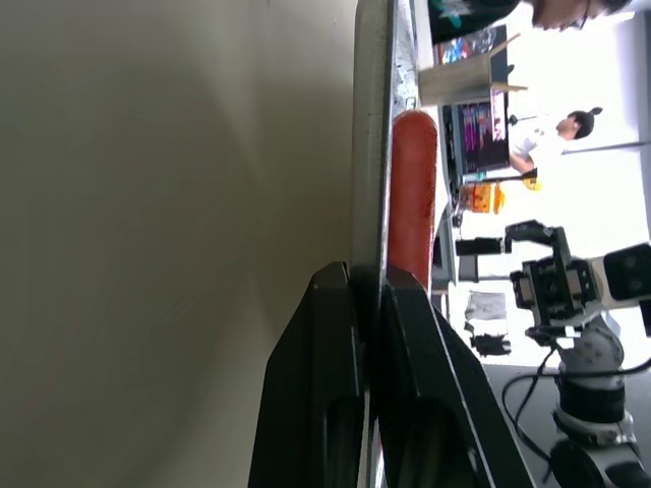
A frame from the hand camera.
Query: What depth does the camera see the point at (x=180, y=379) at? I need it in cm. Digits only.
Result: 8.3
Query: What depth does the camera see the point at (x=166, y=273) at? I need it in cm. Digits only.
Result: 8.2
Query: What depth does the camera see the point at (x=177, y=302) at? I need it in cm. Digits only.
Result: 8.4
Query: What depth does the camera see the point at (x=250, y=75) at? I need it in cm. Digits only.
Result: 11.1
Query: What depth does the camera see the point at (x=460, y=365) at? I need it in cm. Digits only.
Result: 6.5
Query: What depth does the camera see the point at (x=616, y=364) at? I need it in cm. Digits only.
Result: 38.8
